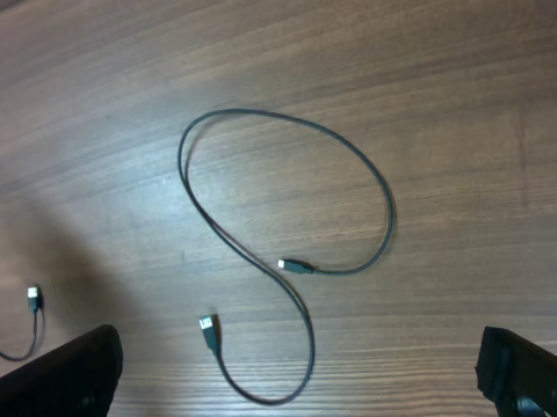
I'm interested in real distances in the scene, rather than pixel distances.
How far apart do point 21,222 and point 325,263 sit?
440mm

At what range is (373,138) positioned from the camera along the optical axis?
1.248 feet

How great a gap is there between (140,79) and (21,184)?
9.48 inches

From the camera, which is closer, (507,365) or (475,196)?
(507,365)

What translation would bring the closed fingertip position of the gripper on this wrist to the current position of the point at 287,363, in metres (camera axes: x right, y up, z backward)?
(0.004, -0.140, -0.330)

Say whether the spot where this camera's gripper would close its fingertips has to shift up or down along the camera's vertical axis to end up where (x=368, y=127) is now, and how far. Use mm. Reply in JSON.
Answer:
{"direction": "up", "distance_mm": 118}

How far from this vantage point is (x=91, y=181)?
50.8 centimetres

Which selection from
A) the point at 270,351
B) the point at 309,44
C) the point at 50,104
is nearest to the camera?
the point at 309,44

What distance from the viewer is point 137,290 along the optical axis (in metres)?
0.490

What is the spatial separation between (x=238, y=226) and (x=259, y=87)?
0.158 metres

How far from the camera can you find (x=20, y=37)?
539mm

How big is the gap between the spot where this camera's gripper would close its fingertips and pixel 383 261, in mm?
305

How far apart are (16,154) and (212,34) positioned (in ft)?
1.103

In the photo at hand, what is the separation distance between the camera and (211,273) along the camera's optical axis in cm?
45.2

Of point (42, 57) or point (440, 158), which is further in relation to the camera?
point (42, 57)

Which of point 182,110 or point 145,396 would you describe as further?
point 145,396

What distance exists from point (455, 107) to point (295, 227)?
0.667 ft

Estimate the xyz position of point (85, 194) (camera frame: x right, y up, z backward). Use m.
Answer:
(-0.252, 0.019, -0.512)

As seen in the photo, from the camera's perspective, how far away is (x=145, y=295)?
0.486 metres

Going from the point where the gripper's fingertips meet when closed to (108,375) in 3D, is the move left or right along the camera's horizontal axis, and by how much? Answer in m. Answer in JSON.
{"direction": "left", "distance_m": 0.047}

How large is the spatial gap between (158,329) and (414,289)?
31.6 centimetres

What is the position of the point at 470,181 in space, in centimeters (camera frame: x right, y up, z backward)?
(18.6, 2.6, -35.0)

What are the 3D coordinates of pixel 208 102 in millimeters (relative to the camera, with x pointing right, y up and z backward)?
(-80, 123, -444)

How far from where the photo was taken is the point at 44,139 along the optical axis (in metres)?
0.532

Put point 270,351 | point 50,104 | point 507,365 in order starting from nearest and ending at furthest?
point 507,365 → point 270,351 → point 50,104

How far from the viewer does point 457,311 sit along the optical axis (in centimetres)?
35.9

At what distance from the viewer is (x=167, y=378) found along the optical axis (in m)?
0.480
